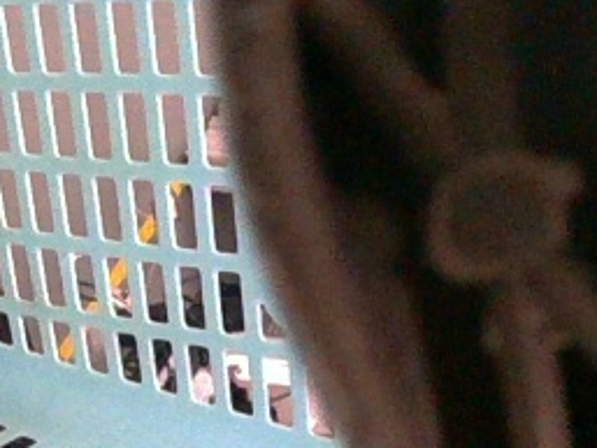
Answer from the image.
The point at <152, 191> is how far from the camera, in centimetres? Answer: 29.2 centimetres
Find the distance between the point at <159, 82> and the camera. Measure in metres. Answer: 0.270 metres
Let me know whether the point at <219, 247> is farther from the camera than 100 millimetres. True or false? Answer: true
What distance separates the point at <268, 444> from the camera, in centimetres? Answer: 29.1 centimetres
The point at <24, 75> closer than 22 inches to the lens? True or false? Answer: true
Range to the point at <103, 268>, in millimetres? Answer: 307 millimetres
